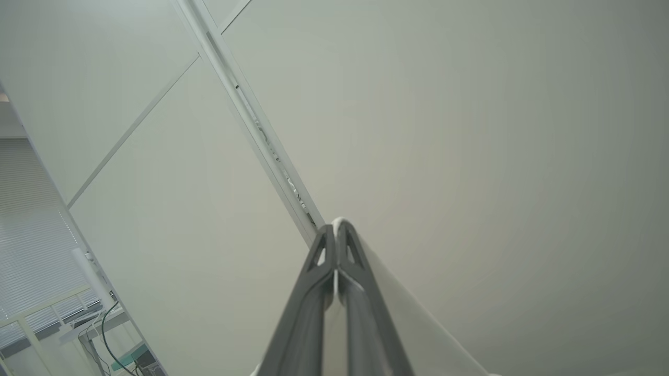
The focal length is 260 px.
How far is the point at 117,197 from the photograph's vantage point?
2.393 feet

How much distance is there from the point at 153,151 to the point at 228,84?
286 mm

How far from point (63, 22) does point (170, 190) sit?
1.746 ft

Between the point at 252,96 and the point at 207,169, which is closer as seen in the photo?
the point at 252,96

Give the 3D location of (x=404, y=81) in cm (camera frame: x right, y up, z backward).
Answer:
(12.3, 21.9, -44.1)

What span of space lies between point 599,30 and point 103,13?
0.988 m

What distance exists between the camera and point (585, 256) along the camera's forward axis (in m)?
0.413

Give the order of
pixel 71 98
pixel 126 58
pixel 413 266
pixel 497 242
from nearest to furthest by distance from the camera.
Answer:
pixel 497 242
pixel 413 266
pixel 126 58
pixel 71 98

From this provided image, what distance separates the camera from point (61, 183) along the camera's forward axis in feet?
2.545

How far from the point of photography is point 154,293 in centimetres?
80.0

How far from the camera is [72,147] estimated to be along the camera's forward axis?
0.730 m

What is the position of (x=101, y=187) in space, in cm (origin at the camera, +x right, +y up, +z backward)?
(-67.9, 6.2, -73.8)

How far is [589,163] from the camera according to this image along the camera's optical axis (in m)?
0.382

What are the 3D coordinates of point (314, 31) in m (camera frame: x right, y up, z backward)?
(-0.034, 0.324, -0.463)

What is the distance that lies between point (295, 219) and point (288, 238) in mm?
51

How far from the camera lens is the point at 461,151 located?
1.448ft

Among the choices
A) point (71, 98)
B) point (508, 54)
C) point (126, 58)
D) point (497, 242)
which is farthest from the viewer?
point (71, 98)

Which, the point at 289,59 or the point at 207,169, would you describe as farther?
the point at 207,169

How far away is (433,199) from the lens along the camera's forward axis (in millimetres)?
477

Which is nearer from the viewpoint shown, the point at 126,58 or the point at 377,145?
the point at 377,145

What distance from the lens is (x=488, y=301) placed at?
1.597 feet

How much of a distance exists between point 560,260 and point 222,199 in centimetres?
69.2

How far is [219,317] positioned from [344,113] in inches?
25.62
